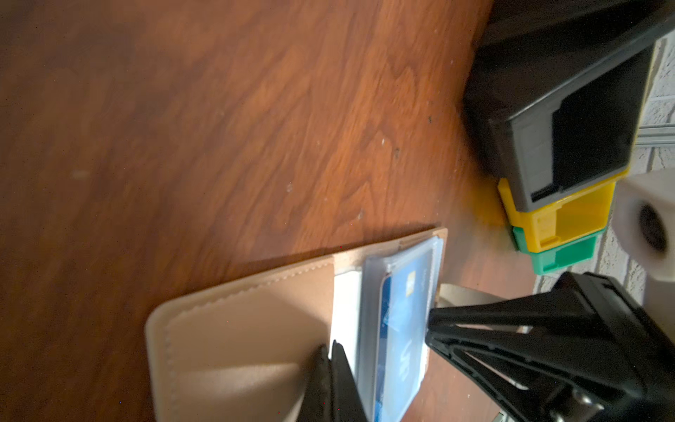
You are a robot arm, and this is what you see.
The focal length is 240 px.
| sensor-to-pixel <525, 30> distance | 13.0 cm. |
| sensor-to-pixel <484, 14> distance | 15.6 cm. |
| sensor-to-pixel <379, 93> distance | 10.0 cm. |
| sensor-to-pixel <242, 166> distance | 6.7 cm. |
| sensor-to-pixel <353, 23> distance | 8.5 cm. |
